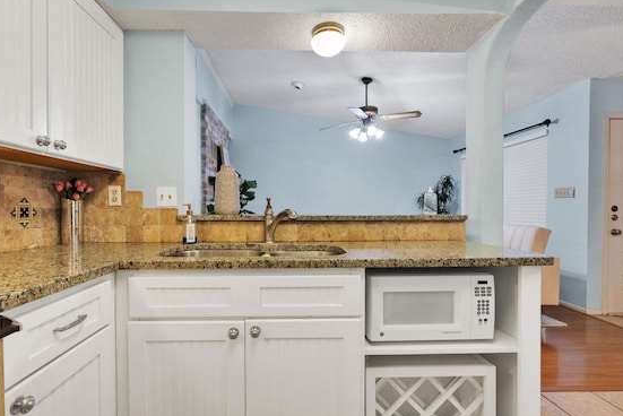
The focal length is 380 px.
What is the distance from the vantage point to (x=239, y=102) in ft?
18.8

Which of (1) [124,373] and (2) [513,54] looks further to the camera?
(2) [513,54]

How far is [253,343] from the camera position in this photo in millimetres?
1334

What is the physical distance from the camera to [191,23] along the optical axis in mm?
1937

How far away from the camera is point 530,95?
14.7 feet

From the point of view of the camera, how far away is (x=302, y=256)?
188 centimetres

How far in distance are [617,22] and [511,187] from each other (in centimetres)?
278

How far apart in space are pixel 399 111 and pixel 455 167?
5.98ft

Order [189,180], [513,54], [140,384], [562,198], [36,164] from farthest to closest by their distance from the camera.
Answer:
[562,198]
[513,54]
[189,180]
[36,164]
[140,384]

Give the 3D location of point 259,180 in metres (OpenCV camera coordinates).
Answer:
(-0.83, -0.43, 5.97)

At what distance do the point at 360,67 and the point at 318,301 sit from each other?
314 centimetres

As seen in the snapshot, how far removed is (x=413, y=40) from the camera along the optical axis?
7.09ft

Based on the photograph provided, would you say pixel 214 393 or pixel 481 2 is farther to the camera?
pixel 481 2

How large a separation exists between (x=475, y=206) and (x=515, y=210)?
3.62m

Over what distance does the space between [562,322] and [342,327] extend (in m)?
3.10

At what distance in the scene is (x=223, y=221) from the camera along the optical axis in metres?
2.02

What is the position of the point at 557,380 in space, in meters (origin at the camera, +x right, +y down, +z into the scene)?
(1.49, 1.05, 2.35)

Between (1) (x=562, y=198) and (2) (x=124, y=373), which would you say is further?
(1) (x=562, y=198)

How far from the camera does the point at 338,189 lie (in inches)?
246

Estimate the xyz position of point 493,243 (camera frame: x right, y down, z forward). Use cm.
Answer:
(98, 19, 210)

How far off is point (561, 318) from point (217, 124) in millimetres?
4071

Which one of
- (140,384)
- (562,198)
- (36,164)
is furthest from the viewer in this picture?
(562,198)

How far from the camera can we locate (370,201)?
636 centimetres
